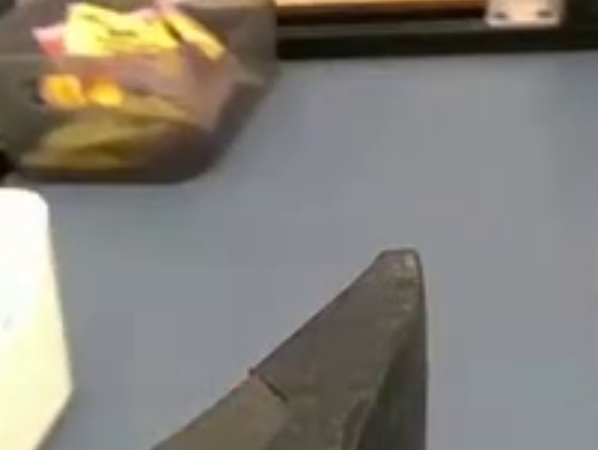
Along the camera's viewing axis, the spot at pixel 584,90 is 58.7 centimeters out.
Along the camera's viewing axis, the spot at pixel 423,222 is 48.5 centimeters out.
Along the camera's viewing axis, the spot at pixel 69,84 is 53.9 centimeters out.
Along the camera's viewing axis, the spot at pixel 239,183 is 54.6 centimeters out.
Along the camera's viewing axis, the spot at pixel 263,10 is 61.4 centimeters out.
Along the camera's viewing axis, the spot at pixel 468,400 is 37.3 centimeters out.
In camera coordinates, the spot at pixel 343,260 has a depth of 46.7 centimeters.
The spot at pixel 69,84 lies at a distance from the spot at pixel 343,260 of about 18.7 centimeters.
